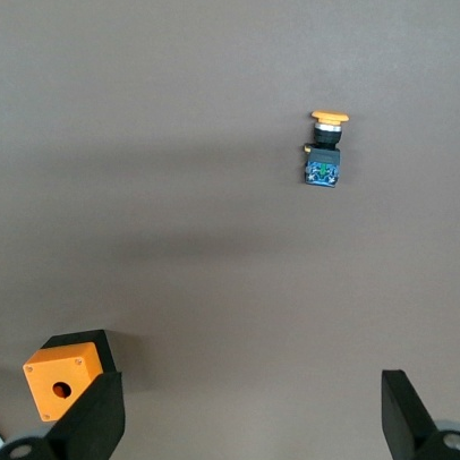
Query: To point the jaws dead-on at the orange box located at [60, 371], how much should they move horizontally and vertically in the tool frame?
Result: 235 millimeters to the left, then 149 millimeters down
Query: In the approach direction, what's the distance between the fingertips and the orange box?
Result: 314 millimeters
